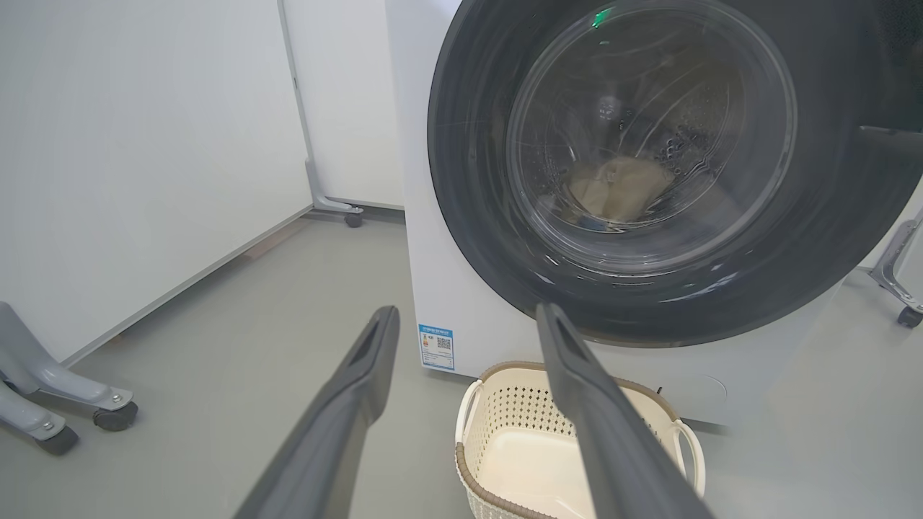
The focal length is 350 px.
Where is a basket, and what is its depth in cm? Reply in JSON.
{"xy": [517, 451], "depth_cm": 53.6}
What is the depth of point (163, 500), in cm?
40.2
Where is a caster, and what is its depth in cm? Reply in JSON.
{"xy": [113, 420], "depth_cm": 45.3}
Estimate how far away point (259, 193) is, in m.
0.92
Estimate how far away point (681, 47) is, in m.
0.37
